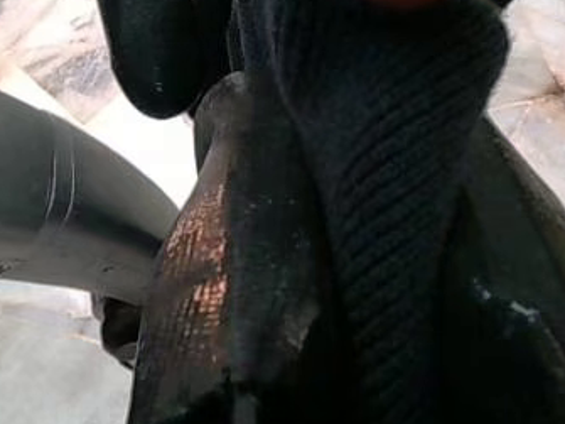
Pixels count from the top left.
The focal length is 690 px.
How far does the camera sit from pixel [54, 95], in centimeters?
110.3 centimeters.

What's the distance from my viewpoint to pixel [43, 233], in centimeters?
36.2 centimeters.

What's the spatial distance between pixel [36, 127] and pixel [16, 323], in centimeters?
64.9 centimeters.

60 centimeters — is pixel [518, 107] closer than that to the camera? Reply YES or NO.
NO.

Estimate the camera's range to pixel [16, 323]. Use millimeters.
927 millimeters.

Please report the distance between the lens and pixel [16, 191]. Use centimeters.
33.5 centimeters.

